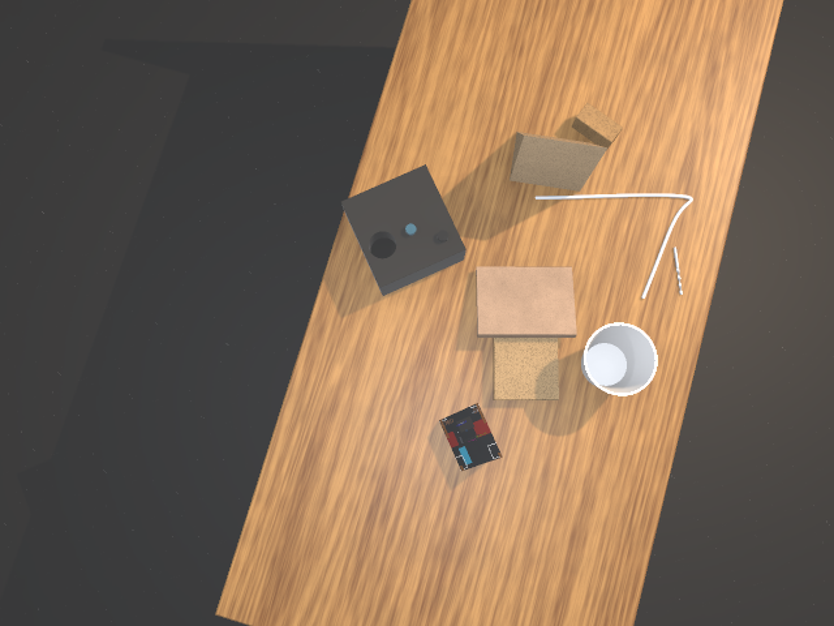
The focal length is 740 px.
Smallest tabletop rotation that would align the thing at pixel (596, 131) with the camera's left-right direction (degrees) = 38
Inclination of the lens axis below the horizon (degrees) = 81
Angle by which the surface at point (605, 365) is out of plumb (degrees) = 90
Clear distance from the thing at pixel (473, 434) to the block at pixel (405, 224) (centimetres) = 18.7
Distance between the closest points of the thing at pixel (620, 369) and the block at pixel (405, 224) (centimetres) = 19.6
